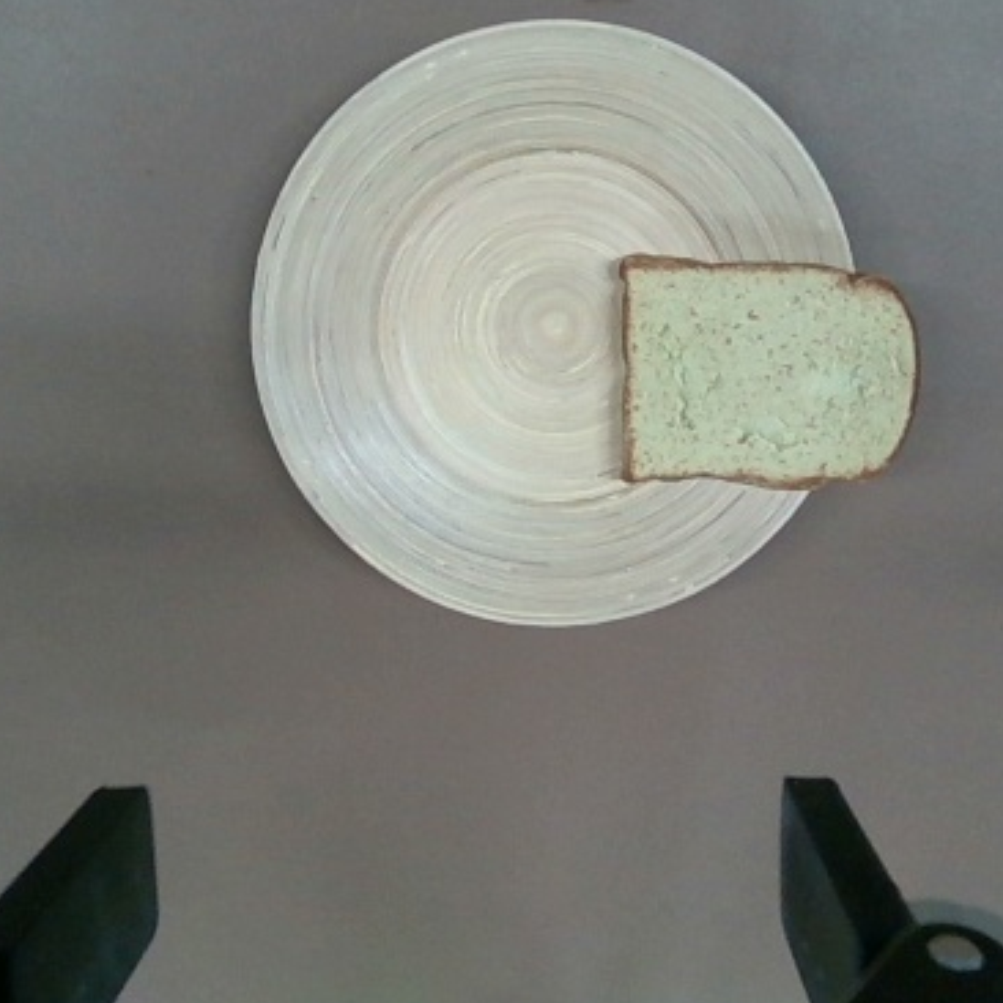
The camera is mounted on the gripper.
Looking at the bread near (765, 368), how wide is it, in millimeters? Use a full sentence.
The true width of the bread near (765, 368) is 139 mm.
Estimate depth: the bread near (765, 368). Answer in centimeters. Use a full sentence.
The camera is separated from the bread near (765, 368) by 51.8 cm.
